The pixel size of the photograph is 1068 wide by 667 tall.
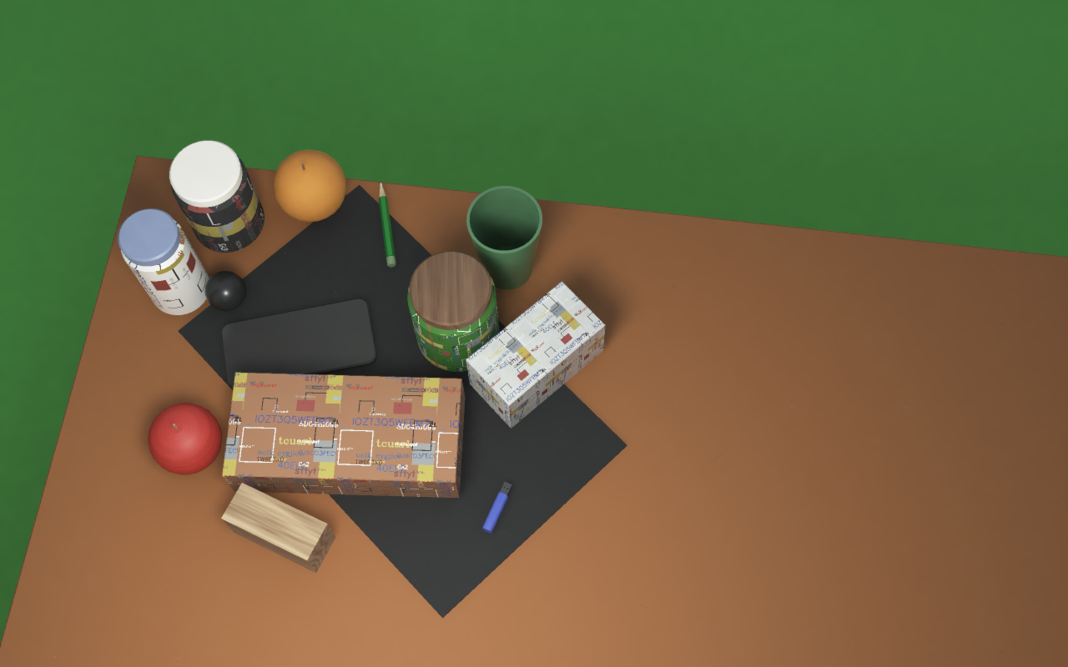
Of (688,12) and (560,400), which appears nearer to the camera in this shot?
(560,400)

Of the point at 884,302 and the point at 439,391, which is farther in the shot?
the point at 884,302

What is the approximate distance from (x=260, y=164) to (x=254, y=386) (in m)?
0.95

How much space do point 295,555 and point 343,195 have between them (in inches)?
15.54

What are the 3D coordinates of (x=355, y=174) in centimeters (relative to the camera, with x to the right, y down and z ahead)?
(-29.3, -26.1, 219.1)

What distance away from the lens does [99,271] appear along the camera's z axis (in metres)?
2.13

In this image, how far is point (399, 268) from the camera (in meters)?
1.44

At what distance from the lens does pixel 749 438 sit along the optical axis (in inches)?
53.61

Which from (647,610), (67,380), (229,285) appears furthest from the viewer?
(67,380)

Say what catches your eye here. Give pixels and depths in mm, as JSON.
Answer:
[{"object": "box", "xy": [345, 434], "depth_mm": 1307}, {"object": "cup", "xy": [505, 231], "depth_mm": 1419}]

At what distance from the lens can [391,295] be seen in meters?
1.43

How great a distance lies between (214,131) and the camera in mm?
2226

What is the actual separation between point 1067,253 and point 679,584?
1.14 m

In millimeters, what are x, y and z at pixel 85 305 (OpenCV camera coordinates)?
(-707, -44, 2107)

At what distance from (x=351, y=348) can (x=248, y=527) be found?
0.22m

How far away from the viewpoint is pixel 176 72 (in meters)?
2.27

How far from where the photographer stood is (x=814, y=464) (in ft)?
4.43

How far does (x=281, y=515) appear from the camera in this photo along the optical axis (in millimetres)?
1282
